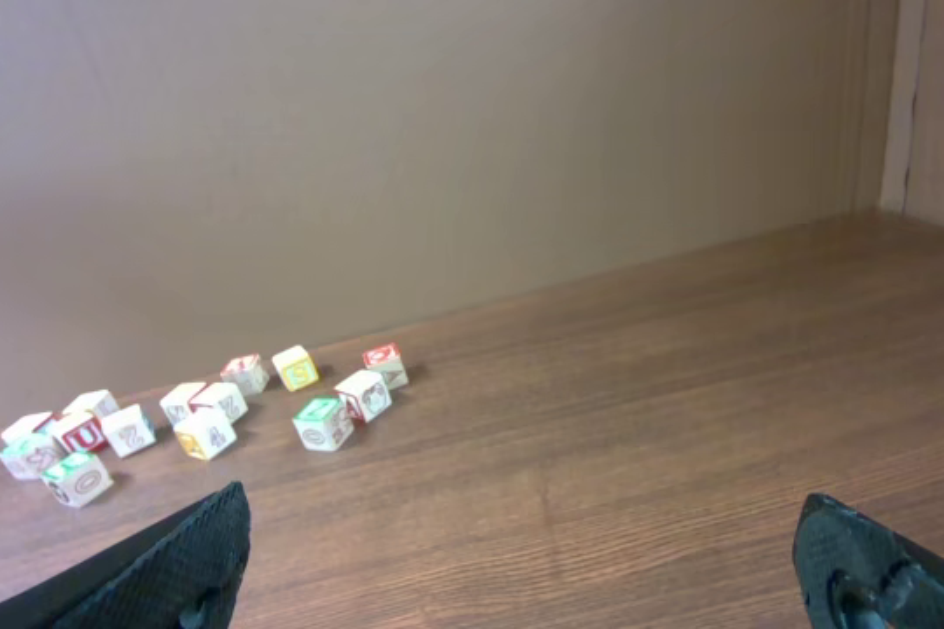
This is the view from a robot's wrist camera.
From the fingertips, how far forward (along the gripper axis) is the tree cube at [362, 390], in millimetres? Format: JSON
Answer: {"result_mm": 318}
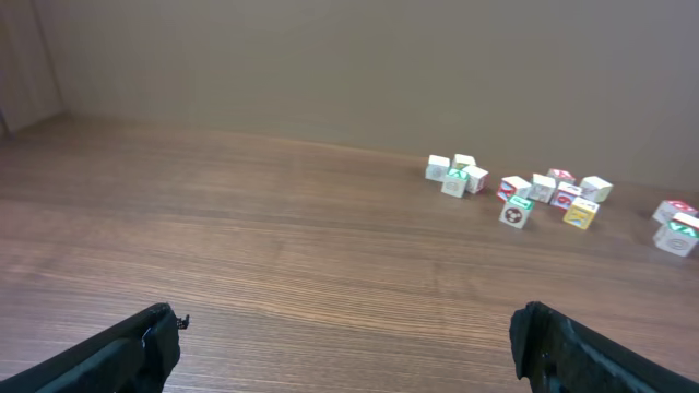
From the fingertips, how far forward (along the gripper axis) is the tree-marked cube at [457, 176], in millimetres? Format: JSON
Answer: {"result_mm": 399}
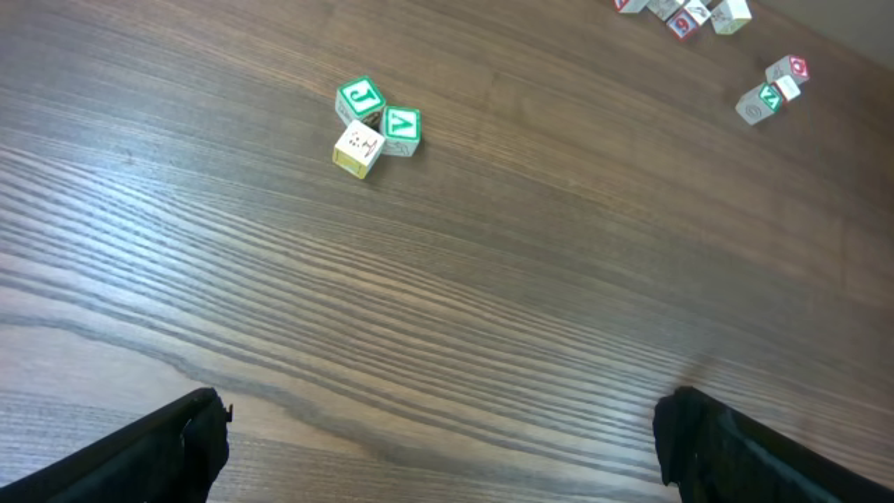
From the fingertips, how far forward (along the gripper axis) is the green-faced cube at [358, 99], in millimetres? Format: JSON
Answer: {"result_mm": 315}
